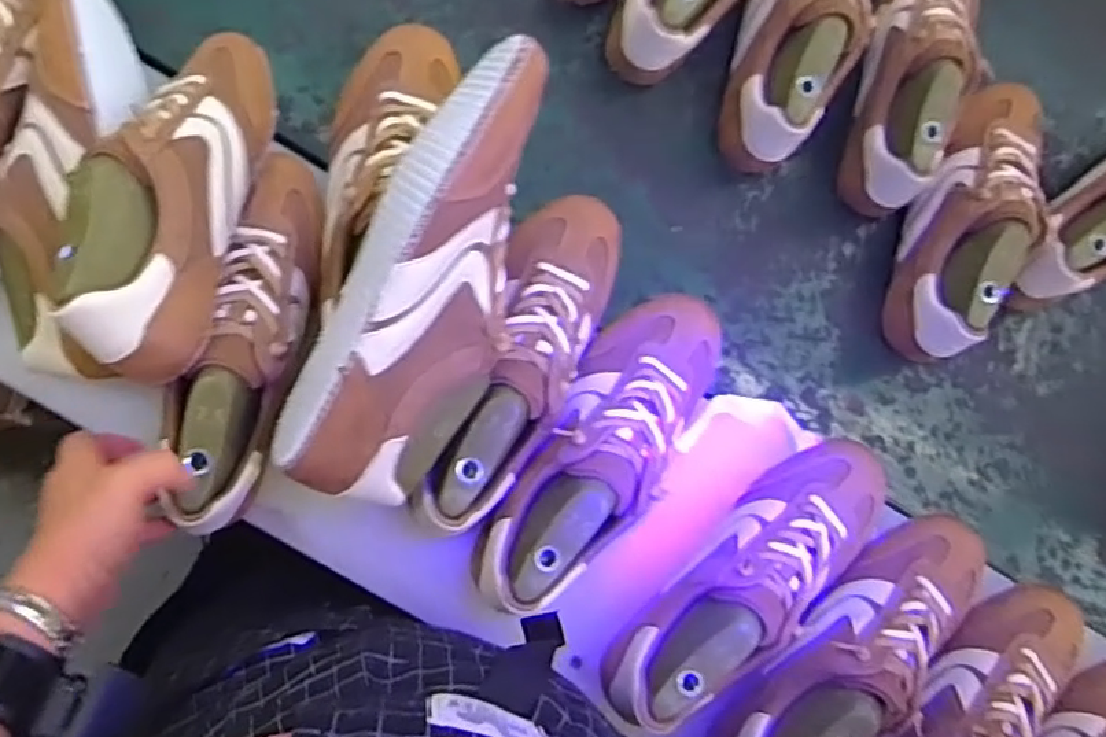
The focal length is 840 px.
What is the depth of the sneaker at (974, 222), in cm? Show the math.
Edge pixels: (1037, 97), (901, 355)
Actual size across the line of sight ≈ 24.1 cm
Size in pixels = √((1037 − 901)² + (355 − 97)²) = 292 px
Distance from the camera = focal length × actual size / size in pixels = 840 × 24.1 / 292 = 69.3 cm
